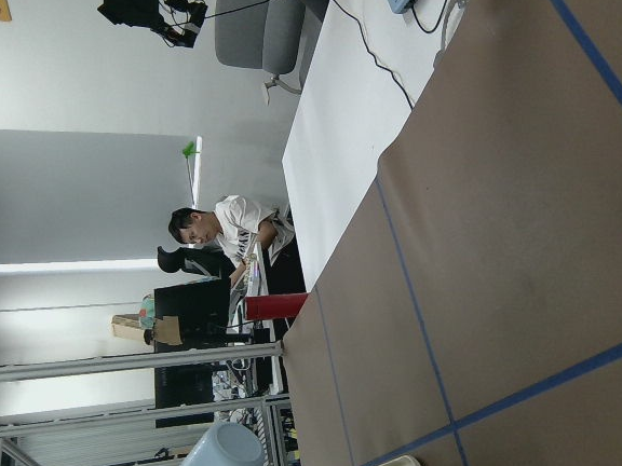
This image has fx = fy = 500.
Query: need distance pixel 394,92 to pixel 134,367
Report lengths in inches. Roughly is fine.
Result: 38 in
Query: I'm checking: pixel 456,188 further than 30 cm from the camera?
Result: Yes
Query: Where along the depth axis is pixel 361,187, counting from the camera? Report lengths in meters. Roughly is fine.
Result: 1.09 m
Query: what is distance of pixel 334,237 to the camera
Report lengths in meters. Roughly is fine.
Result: 1.24 m
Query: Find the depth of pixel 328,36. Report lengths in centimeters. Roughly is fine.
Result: 126 cm
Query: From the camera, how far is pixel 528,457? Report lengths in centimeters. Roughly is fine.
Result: 48 cm
